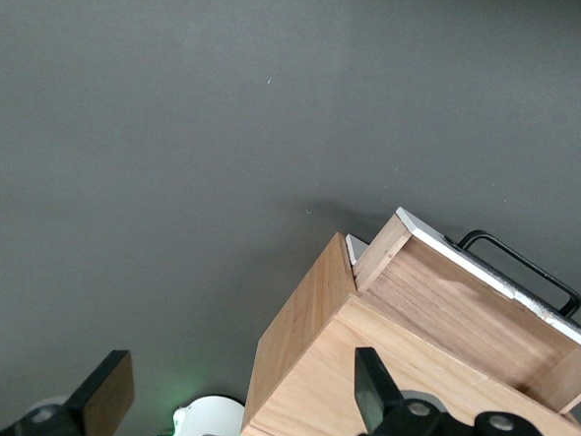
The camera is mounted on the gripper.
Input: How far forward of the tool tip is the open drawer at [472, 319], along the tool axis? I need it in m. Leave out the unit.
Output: 0.325
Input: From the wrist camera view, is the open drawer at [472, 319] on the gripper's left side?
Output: no
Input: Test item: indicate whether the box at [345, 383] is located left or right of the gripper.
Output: right
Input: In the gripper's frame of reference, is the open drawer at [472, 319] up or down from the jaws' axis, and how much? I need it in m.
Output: down by 0.084
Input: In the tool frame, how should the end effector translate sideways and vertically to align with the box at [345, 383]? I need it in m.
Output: right by 0.101, down by 0.146
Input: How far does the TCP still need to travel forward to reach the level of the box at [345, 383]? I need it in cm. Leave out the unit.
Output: 27.8
